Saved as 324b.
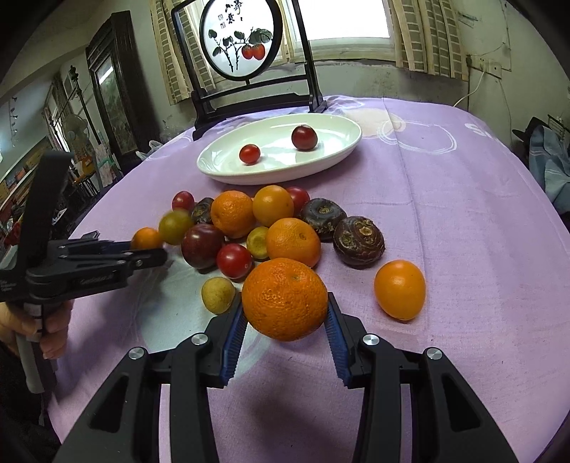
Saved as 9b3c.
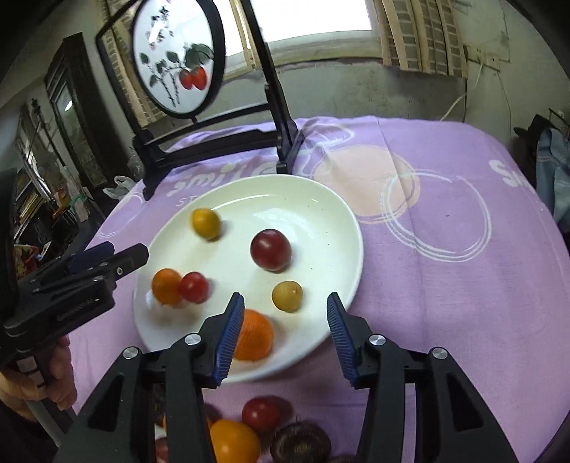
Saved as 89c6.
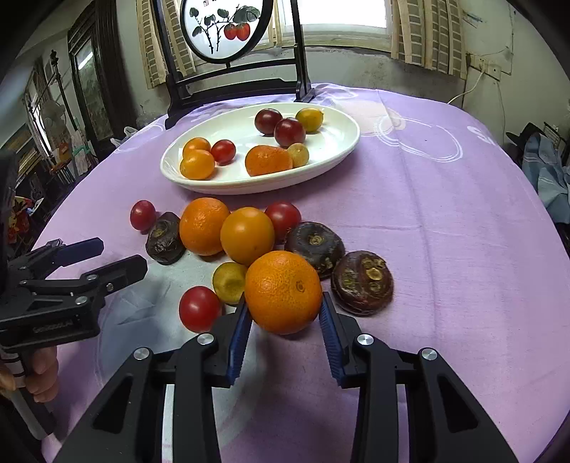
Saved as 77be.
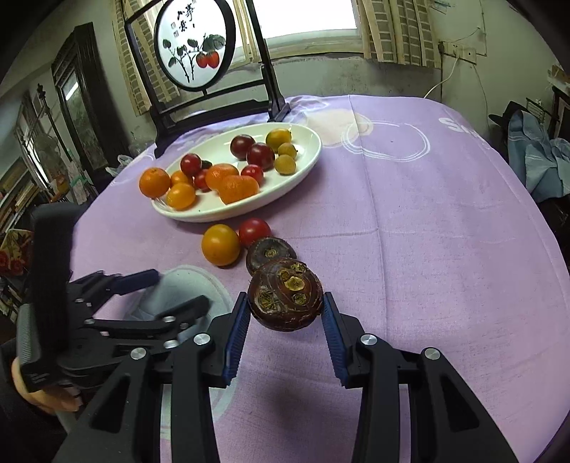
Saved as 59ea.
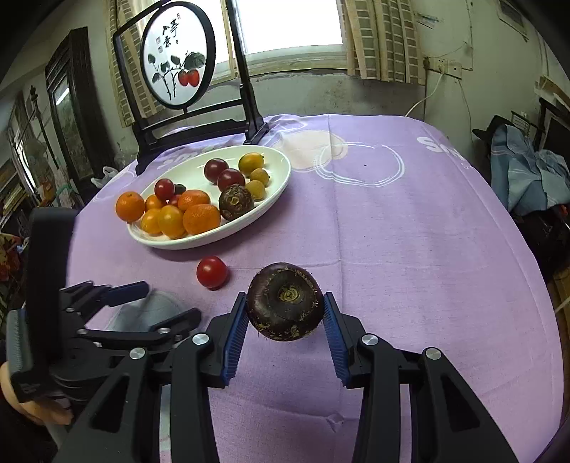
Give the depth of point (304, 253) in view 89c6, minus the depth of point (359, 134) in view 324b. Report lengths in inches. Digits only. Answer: -4.7
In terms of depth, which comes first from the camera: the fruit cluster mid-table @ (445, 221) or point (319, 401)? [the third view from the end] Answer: point (319, 401)
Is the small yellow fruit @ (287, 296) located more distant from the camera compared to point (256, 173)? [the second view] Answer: no
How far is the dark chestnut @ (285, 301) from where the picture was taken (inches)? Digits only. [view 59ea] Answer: 4.3
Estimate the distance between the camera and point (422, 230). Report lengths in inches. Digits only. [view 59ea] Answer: 8.3
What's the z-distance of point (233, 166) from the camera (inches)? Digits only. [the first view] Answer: 12.6
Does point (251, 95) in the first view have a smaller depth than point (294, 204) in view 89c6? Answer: no
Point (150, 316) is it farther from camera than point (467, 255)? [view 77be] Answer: yes
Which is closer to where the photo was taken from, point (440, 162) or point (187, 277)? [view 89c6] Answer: point (187, 277)
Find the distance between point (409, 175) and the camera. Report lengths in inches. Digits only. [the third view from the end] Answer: 8.2
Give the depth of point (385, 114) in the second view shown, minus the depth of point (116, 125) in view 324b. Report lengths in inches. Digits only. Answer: -16.2
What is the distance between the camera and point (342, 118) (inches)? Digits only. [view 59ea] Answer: 18.3
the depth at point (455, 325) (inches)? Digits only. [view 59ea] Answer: 5.3
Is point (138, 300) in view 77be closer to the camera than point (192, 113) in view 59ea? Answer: yes
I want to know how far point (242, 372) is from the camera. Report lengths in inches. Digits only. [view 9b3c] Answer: 5.3
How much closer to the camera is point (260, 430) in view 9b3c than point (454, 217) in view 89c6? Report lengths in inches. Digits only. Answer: 2.0
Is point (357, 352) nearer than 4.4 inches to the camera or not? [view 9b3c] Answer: yes
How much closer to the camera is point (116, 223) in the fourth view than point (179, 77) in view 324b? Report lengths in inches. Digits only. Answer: 20.3
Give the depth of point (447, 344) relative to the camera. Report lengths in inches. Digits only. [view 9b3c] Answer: 5.0
